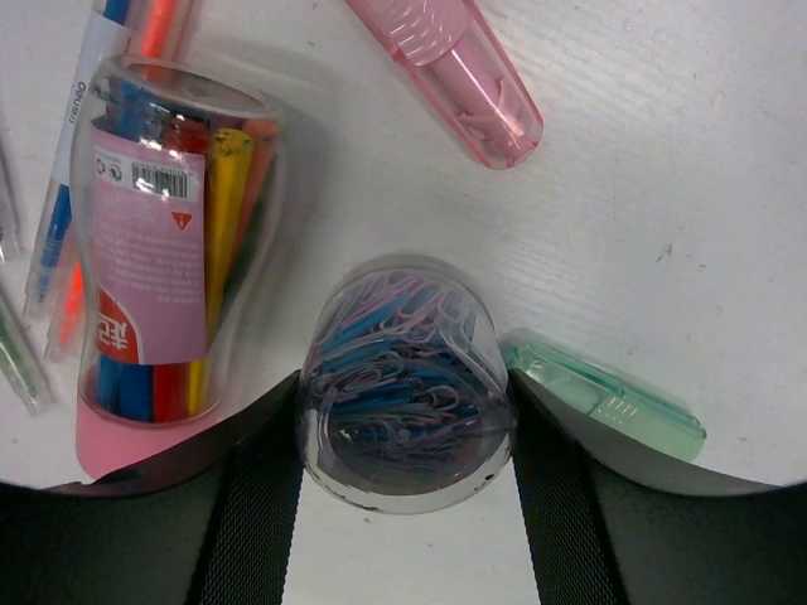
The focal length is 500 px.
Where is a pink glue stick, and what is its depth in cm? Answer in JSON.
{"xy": [441, 40], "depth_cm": 12.6}
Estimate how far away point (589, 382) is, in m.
0.175
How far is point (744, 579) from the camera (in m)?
0.047
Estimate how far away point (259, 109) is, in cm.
12.0
